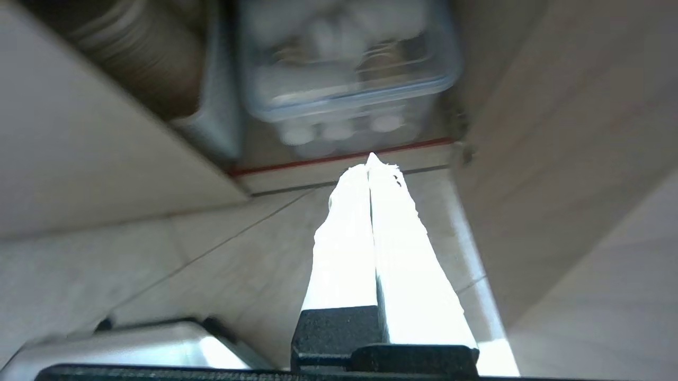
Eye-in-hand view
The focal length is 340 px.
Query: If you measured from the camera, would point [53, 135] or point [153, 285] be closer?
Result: point [53, 135]
